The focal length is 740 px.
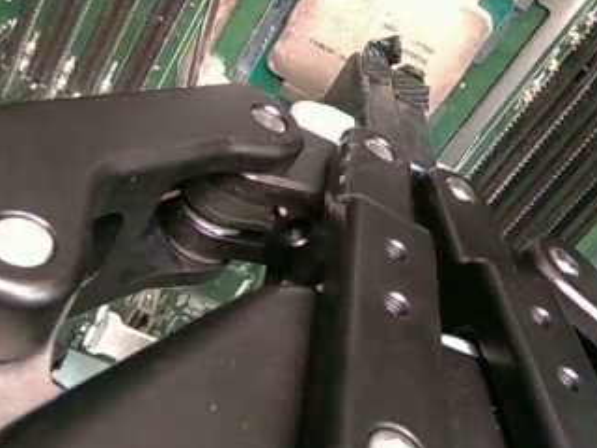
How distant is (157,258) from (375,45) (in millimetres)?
78

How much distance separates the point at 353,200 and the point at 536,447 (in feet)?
0.13

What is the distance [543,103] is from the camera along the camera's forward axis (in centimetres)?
18.2

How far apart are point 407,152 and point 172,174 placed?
0.177 ft

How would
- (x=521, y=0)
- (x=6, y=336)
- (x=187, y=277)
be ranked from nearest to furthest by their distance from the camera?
1. (x=6, y=336)
2. (x=187, y=277)
3. (x=521, y=0)

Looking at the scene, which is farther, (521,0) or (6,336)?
(521,0)

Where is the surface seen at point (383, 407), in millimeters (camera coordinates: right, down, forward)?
(8, 17, 69)

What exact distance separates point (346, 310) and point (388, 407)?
1.3 centimetres

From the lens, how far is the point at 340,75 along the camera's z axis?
164mm

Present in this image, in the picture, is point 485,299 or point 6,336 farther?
point 485,299

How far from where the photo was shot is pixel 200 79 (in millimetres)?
184

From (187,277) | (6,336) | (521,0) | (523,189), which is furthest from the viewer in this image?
(523,189)

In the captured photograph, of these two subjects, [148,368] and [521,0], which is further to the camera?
[521,0]

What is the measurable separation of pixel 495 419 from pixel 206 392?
3.6 cm

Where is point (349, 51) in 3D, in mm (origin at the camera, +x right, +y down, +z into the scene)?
(12, -41, 170)

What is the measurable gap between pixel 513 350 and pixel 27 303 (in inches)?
2.16

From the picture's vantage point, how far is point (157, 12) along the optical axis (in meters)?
0.17

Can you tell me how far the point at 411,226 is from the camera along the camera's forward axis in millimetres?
101

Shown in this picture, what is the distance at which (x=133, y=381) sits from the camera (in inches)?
2.67

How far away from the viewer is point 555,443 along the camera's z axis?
77 millimetres

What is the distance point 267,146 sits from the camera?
106mm

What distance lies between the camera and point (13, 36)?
173 mm

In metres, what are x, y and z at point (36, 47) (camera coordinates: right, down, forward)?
(-0.064, -0.043, 0.177)
